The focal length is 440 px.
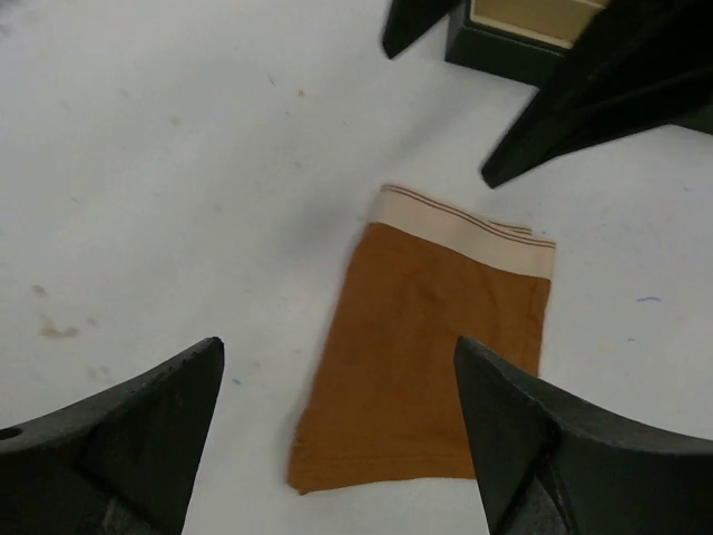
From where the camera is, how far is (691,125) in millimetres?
457

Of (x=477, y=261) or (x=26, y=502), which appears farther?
(x=477, y=261)

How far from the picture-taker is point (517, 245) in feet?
1.258

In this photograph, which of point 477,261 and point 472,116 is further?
point 472,116

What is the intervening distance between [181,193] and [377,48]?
0.226 m

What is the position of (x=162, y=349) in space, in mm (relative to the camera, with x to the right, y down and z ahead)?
(-142, 55, 303)

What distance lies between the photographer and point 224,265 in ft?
1.071

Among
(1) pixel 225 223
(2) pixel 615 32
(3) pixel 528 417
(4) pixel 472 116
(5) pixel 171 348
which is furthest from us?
(4) pixel 472 116

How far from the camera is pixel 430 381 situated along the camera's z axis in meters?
0.328

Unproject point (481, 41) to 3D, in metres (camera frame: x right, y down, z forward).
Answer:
(0.108, -0.209, 0.392)

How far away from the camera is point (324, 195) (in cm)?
35.7

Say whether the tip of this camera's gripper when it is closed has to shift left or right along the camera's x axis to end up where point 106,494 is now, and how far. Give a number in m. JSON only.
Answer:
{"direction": "left", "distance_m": 0.039}

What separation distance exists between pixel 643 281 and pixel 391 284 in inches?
9.76

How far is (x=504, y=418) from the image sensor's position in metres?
0.101

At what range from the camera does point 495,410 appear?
107 millimetres

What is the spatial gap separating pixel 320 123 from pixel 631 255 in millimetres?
313

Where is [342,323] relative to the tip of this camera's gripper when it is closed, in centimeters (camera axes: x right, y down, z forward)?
(-0.8, 1.5, 18.0)

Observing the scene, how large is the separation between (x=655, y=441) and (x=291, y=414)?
0.898 feet

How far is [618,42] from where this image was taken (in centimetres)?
12.0

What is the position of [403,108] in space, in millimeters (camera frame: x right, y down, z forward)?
(36, -148, 394)

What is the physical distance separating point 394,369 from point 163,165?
23.8 cm

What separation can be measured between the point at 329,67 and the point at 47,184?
24.6cm

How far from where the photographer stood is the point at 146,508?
3.69 inches

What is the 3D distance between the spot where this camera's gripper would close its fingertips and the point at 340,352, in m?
0.176

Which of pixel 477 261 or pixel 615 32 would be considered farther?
pixel 477 261

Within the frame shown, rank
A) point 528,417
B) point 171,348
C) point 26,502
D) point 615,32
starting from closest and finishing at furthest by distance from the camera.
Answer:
point 26,502, point 528,417, point 615,32, point 171,348

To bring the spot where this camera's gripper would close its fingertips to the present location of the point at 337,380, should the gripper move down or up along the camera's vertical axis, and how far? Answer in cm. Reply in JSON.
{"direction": "down", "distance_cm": 5.5}
